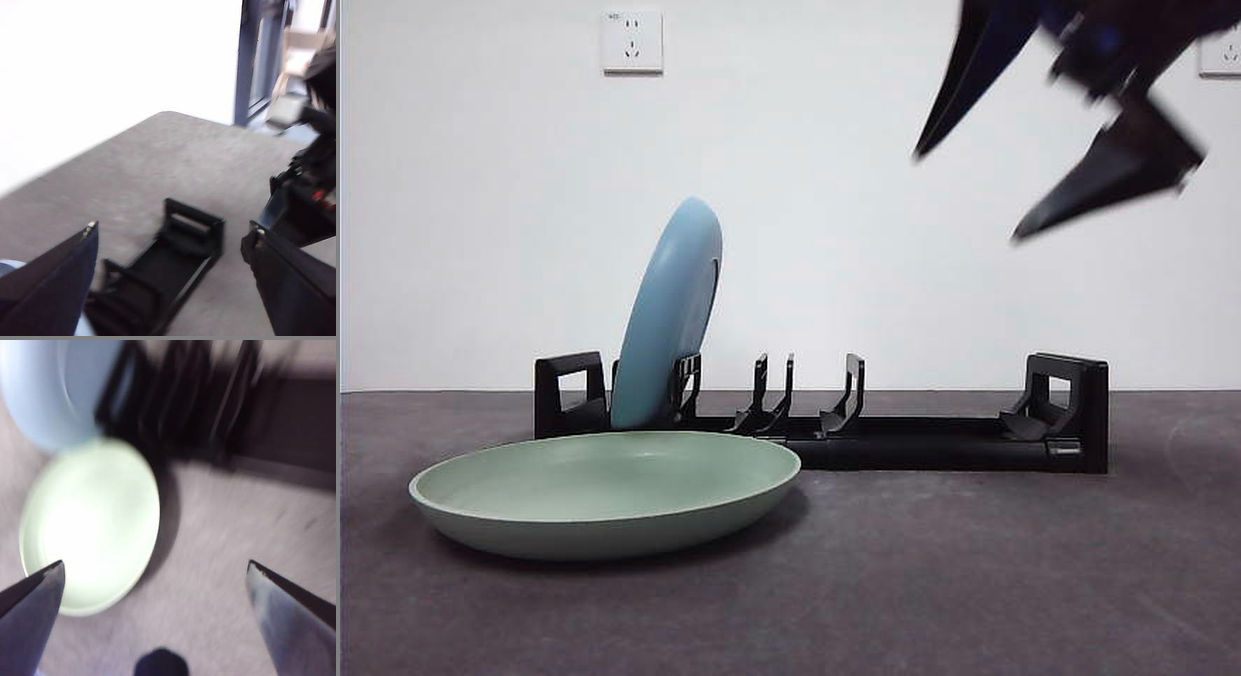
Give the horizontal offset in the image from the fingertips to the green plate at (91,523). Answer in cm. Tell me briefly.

It's 7.9 cm to the left.

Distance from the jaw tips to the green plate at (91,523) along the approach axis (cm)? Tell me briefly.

Something like 23.9 cm.

